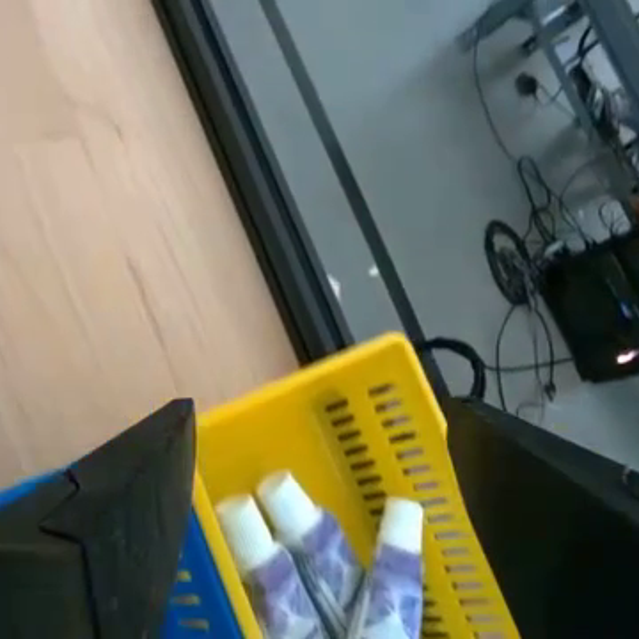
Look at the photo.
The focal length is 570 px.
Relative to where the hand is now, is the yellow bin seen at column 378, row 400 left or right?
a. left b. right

b

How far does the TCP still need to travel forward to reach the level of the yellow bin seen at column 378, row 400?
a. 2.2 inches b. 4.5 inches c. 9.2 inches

b

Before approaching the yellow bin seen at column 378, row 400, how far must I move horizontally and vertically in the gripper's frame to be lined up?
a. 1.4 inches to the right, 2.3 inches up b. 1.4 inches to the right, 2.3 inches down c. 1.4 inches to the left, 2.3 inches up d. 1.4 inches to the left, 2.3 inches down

b

